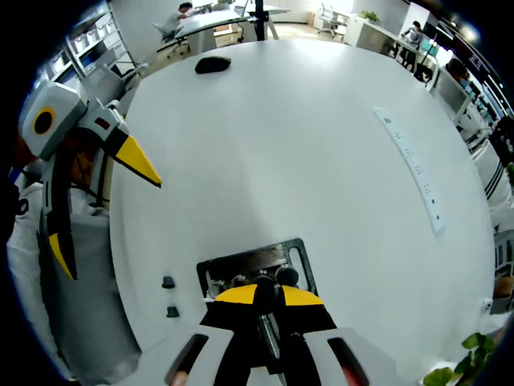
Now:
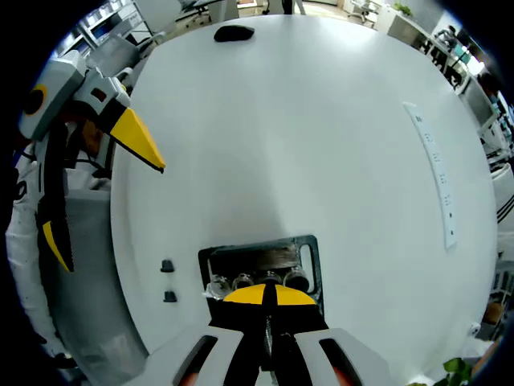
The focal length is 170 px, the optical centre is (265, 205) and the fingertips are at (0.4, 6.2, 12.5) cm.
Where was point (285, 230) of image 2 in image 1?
[273, 235]
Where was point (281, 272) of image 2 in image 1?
[272, 270]
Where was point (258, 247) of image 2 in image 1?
[249, 252]
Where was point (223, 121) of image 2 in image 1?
[208, 146]
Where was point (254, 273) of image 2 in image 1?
[248, 274]
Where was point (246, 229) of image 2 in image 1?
[238, 239]
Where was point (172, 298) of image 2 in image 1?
[175, 313]
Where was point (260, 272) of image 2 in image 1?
[253, 272]
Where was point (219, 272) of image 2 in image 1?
[217, 277]
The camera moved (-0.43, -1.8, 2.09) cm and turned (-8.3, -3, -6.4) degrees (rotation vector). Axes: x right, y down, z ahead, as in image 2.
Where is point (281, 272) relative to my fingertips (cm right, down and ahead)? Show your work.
Same point in image 1: (272, 270)
Lens distortion: small
With the camera's turn undone = (272, 270) rotated by (8.3, 3, 6.4) degrees = (275, 244)
Disparity in y = 244 - 272 = -28 px
Pixels from centre = 244 - 205 = 39 px
Depth = (focal length × move down - pixels from centre × move ahead) / disparity = (170 × (-1.8) - 39 × 2.09) / (-28) = (-306 - 81.51) / (-28) = -387.51 / (-28) = 13.8 cm
Right of the camera ≈ 1.4 cm
Down from the camera ≈ 5.8 cm
From the fingertips = (right, down, depth) - fingertips = (1.4, 5.8, 13.8) - (0.4, 6.2, 12.5) = (1.0, -0.4, 1.3) cm
Between the fingers? maybe
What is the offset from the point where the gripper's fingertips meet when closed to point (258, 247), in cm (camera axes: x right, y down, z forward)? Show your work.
Same point in image 1: (249, 252)
Lens distortion: small
With the camera's turn undone = (249, 252) rotated by (8.3, 3, 6.4) degrees = (255, 225)
Disparity in y = 225 - 247 = -22 px
Pixels from centre = 225 - 205 = 20 px
Depth = (focal length × move down - pixels from centre × move ahead) / disparity = (170 × (-1.8) - 20 × 2.09) / (-22) = (-306 - 41.8) / (-22) = -347.8 / (-22) = 15.8 cm
Right of the camera = (x - centre x) × depth / focal length = (258 - 265) × 15.8 / 170 = -0.7 cm
Down from the camera = (y - centre y) × depth / focal length = (247 - 205) × 15.8 / 170 = 3.9 cm
From the fingertips = (right, down, depth) - fingertips = (-0.7, 3.9, 15.8) - (0.4, 6.2, 12.5) = (-1.1, -2.3, 3.3) cm
Between the fingers? no
